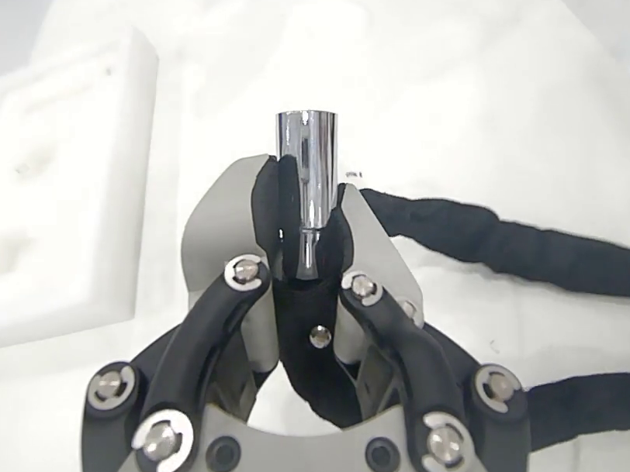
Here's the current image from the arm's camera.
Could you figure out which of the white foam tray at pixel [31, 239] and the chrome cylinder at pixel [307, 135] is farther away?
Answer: the white foam tray
